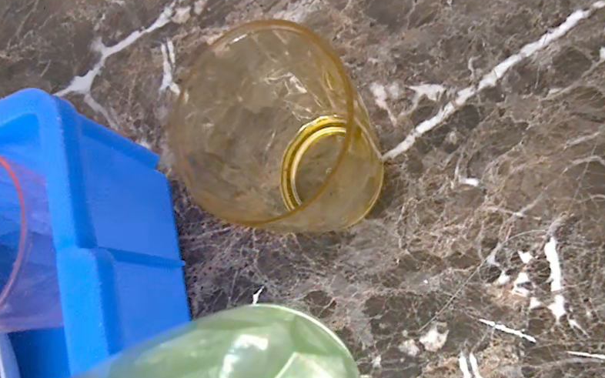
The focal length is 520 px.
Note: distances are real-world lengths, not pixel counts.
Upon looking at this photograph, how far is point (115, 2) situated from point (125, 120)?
0.080 metres

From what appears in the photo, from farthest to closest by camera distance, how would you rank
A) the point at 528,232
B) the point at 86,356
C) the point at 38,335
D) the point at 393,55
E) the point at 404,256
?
the point at 38,335 > the point at 393,55 > the point at 404,256 > the point at 528,232 > the point at 86,356

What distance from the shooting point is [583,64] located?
265mm

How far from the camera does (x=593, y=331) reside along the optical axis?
0.772 ft

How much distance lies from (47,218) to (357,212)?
0.148 m

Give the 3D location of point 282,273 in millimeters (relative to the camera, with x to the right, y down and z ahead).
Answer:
(-10, 48, 312)

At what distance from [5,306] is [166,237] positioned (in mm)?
93

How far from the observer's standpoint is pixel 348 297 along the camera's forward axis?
293 millimetres

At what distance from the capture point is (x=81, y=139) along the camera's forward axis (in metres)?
0.280

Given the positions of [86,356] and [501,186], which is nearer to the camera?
[86,356]

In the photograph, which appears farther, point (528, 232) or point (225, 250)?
point (225, 250)

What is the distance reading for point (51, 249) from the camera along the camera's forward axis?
265 mm

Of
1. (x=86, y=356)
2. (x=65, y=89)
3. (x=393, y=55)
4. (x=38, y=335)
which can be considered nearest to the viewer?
(x=86, y=356)

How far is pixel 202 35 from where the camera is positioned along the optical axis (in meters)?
0.369

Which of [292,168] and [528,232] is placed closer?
[528,232]

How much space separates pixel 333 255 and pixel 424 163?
0.072 metres

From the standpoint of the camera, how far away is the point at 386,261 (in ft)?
0.944

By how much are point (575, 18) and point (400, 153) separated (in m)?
0.116

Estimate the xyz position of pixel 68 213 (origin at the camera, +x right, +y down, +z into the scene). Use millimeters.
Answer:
(-100, 12, 252)

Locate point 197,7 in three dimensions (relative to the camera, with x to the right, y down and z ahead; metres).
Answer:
(-0.064, -0.108, 0.375)

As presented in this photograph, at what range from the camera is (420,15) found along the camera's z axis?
0.309 meters

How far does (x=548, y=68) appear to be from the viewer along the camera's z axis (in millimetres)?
272
